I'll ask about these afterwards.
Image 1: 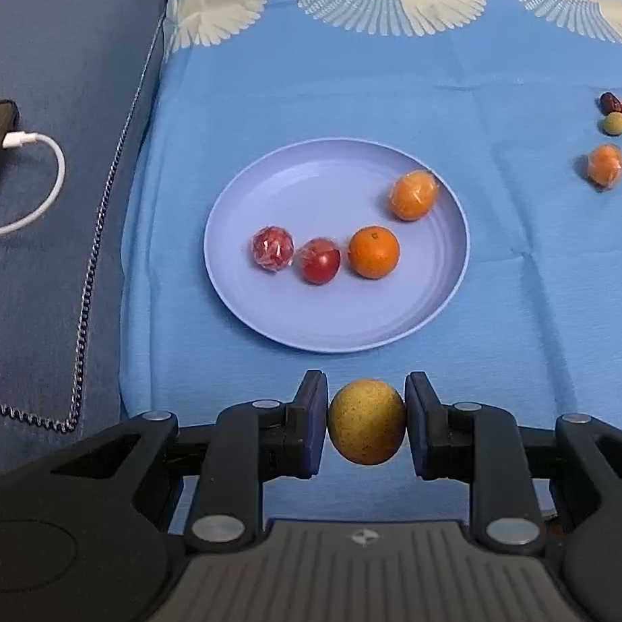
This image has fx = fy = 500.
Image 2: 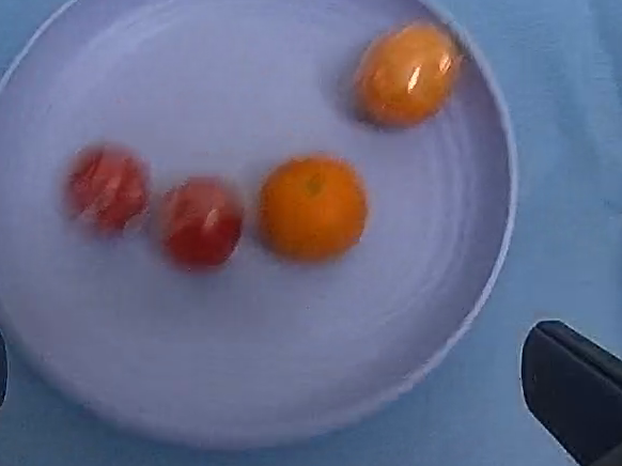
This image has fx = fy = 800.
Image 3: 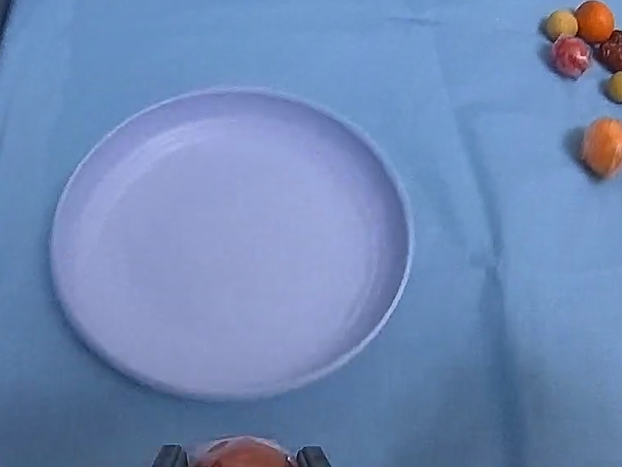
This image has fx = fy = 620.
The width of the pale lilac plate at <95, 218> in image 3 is 0.204 metres.
